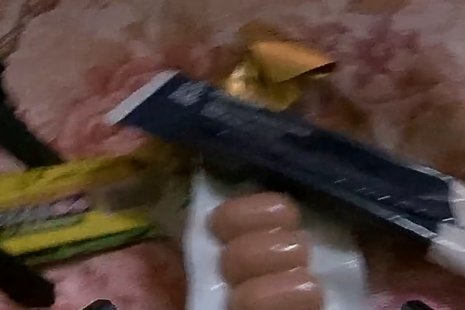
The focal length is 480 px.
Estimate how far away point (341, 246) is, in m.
0.17
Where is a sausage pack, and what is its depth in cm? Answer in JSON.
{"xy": [277, 295], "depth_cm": 14.6}
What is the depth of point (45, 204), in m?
0.20
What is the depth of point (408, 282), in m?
0.17
